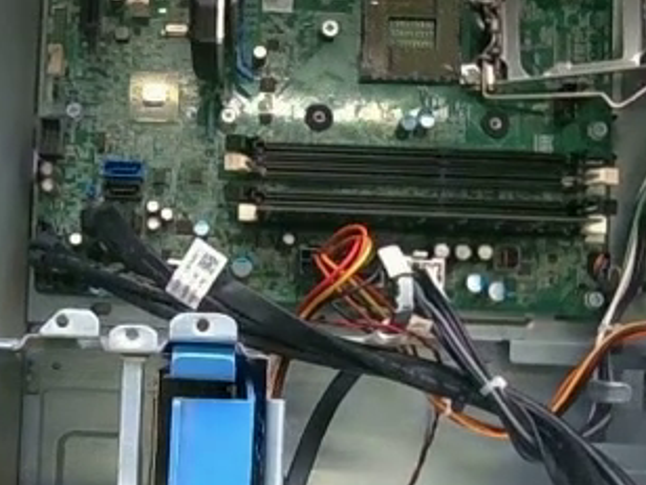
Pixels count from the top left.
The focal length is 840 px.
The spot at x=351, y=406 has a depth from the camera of 37.2 centimeters.
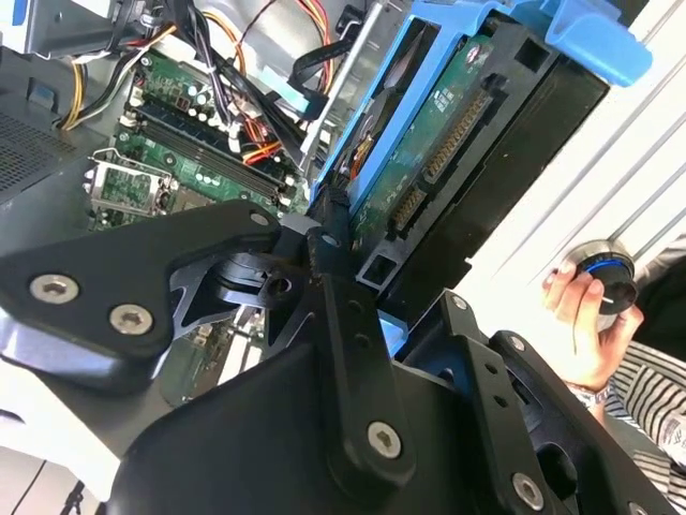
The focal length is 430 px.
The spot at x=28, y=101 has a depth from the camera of 37.7 centimeters.
